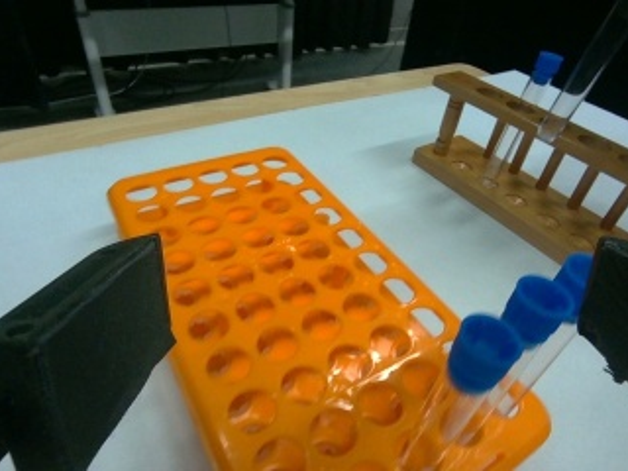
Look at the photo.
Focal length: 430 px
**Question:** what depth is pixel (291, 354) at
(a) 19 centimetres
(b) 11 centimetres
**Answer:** (a) 19 centimetres

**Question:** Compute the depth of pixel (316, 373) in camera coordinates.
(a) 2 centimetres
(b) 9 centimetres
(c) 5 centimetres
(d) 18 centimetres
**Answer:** (d) 18 centimetres

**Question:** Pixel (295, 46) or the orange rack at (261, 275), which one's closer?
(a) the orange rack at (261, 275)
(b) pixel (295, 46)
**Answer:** (a) the orange rack at (261, 275)

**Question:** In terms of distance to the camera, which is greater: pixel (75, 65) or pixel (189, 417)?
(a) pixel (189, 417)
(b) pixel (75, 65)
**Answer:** (b) pixel (75, 65)

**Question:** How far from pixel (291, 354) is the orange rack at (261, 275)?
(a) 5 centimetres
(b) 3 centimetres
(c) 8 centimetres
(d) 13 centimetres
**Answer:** (a) 5 centimetres

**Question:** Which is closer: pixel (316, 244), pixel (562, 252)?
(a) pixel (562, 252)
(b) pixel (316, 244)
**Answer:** (b) pixel (316, 244)

